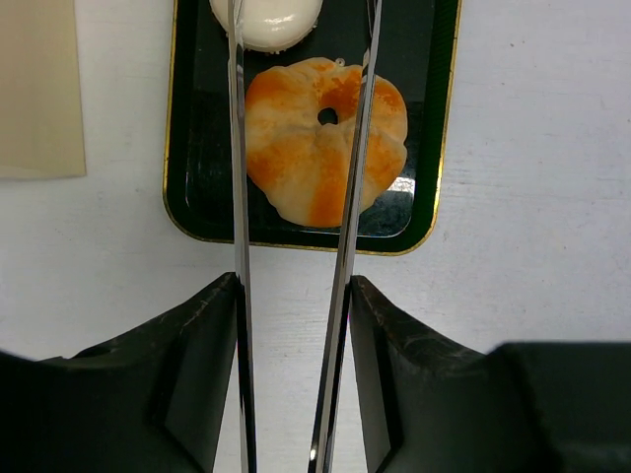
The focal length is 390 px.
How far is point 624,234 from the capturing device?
305 millimetres

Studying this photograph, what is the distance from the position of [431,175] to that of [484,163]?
53 millimetres

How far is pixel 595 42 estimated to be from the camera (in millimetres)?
286

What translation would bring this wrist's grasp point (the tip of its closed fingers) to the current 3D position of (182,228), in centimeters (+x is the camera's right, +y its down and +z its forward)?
(-7.5, -2.5, 10.0)

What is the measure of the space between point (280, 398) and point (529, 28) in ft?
1.09

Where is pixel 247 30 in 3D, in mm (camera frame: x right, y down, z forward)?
(-36, -126, 230)

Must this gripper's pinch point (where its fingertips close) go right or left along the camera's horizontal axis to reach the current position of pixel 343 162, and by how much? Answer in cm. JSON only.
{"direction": "right", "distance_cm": 2.6}

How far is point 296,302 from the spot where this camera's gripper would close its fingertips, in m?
0.14

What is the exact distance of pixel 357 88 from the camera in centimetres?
24.9

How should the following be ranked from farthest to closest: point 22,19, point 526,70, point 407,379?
1. point 526,70
2. point 22,19
3. point 407,379

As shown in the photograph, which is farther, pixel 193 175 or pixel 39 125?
pixel 193 175

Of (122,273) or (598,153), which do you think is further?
(598,153)

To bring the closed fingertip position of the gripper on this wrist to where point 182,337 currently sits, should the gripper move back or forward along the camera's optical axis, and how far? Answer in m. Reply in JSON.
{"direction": "back", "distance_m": 0.063}

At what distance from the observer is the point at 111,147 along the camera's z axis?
10.35 inches

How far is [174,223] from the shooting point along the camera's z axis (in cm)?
24.9

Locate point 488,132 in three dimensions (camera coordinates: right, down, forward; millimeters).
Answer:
(134, -80, 286)

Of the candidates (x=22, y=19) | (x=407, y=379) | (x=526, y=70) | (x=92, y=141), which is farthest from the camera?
(x=526, y=70)

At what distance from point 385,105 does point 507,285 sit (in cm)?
17.0

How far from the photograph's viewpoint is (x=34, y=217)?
10.35 inches

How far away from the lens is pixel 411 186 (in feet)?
0.92

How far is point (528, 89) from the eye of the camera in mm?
285

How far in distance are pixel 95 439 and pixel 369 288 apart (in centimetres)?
8.7

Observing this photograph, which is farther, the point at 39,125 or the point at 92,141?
the point at 92,141

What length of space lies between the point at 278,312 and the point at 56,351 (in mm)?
160

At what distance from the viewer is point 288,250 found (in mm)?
281

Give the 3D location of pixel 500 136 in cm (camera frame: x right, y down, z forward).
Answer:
(14.4, -7.8, 28.7)

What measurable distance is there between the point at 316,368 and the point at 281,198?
0.14 metres
